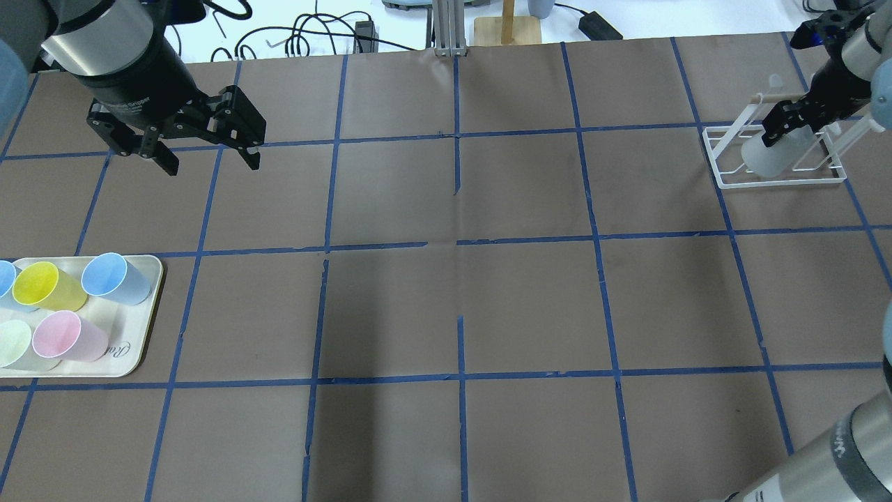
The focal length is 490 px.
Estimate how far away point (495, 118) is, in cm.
99.3
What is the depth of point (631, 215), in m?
0.889
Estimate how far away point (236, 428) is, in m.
0.769
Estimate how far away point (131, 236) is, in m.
0.932
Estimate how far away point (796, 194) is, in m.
0.887
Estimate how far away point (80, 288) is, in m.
0.845
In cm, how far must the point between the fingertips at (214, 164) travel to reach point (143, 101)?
14.5
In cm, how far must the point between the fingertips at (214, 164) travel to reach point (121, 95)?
15.6
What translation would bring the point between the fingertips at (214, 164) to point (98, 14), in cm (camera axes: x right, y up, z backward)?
1.9, 6.5, 20.6
